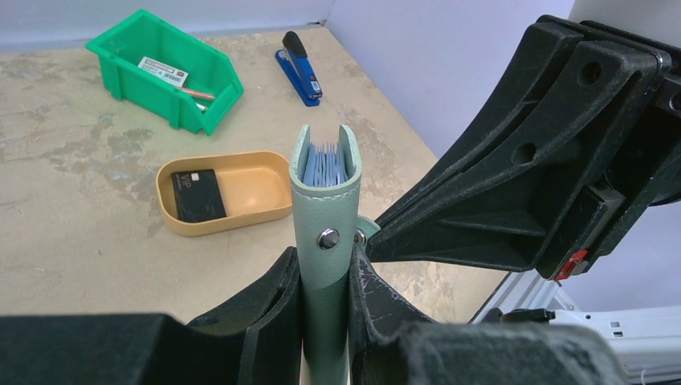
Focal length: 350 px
1. Quick one: pixel [345, 58] or pixel [68, 86], which is farther out from the camera?
pixel [345, 58]
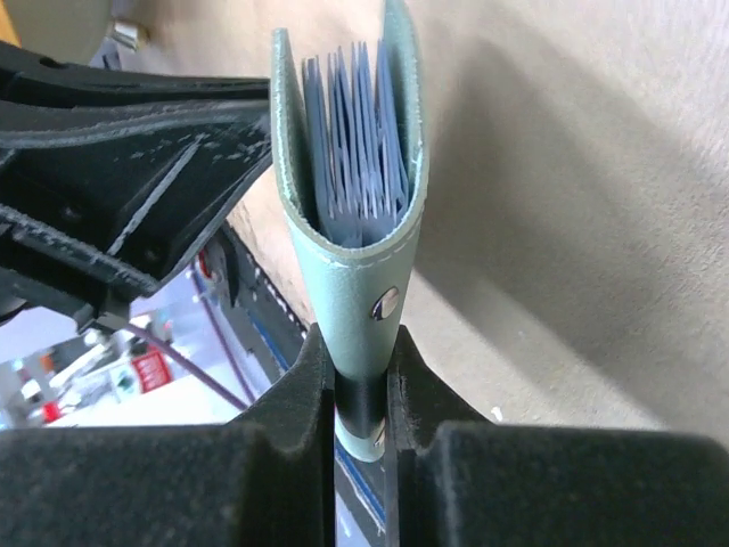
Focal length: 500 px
2. Quick one: pixel [535, 165] or pixel [105, 49], which is farther out from the camera?
pixel [105, 49]
